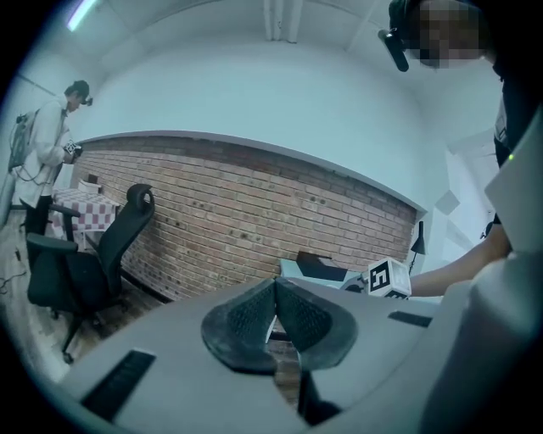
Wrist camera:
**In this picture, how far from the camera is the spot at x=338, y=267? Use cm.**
67.6 centimeters

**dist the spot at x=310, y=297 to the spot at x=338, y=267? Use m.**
0.754 meters

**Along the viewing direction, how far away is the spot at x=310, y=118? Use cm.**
69.7 centimeters

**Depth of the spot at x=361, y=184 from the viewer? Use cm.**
85.4 centimeters

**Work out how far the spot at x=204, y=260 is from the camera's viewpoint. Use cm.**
83.7 centimeters

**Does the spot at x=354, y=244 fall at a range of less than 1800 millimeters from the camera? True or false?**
true

